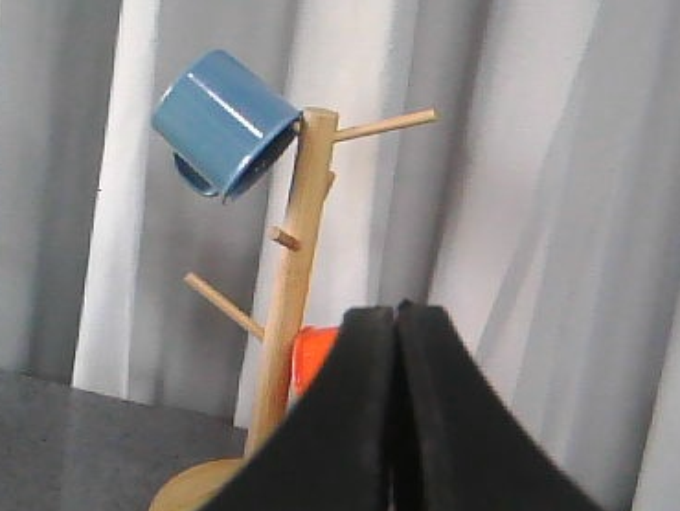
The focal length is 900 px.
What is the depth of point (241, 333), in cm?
74.0
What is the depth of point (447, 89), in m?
0.66
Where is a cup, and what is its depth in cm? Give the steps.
Location: (225, 124)
Opposite edges: (173, 85), (267, 167)
Size in the image = √((267 − 173)² + (167 − 85)²) = 125 px
True size ≈ 7.5 cm
Distance = focal length × true size ÷ size in the image = 900 × 7.5 ÷ 125 = 54.0 cm
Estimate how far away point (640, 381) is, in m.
0.69
